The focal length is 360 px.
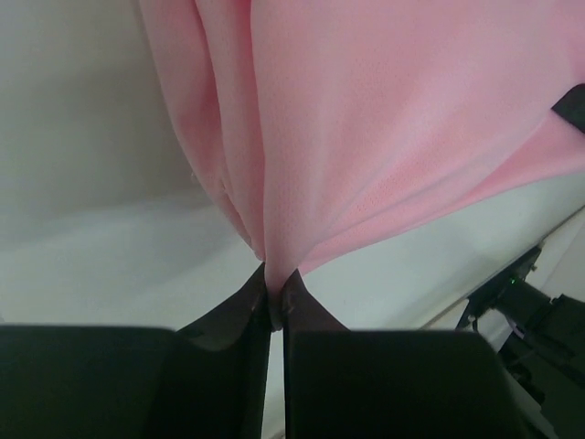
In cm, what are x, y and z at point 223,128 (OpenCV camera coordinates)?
(-2.3, -3.1, 11.8)

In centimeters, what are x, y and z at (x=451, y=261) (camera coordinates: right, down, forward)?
(17.4, 4.2, 39.2)

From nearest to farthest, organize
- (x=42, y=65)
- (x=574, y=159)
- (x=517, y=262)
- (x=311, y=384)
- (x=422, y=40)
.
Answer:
(x=311, y=384), (x=42, y=65), (x=422, y=40), (x=574, y=159), (x=517, y=262)

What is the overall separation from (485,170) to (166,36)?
0.158 m

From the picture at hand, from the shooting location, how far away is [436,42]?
0.475 ft

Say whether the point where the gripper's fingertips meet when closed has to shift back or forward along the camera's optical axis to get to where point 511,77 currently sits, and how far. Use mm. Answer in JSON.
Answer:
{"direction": "forward", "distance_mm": 21}

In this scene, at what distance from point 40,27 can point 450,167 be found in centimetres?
16.0

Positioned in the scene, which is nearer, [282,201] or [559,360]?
[282,201]

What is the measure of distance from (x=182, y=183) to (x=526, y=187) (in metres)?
0.406

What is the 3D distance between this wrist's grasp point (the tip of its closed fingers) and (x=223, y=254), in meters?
0.048

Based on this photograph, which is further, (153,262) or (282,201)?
(153,262)

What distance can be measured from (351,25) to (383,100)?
30 mm

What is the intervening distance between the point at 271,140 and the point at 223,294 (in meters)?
0.117

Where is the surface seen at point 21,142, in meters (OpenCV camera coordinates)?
(-0.084, -0.025, 0.110)

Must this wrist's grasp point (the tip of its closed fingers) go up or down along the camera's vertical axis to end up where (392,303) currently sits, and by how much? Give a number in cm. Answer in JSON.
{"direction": "down", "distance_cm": 6.4}

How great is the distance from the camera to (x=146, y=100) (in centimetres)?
12.4

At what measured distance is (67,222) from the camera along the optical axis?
13.1 cm

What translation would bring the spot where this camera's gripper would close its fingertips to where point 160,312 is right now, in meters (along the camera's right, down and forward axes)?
(-0.061, 0.029, 0.034)

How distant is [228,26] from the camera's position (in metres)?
0.105

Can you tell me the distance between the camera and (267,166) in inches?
4.54

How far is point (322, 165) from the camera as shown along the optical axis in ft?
0.401

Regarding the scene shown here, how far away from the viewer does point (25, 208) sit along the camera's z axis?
0.121 meters

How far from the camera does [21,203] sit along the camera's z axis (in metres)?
0.119

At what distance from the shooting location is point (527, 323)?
51.8cm

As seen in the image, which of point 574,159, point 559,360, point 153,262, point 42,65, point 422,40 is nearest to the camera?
point 42,65

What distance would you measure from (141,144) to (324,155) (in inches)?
2.65

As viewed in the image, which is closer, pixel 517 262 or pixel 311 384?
pixel 311 384
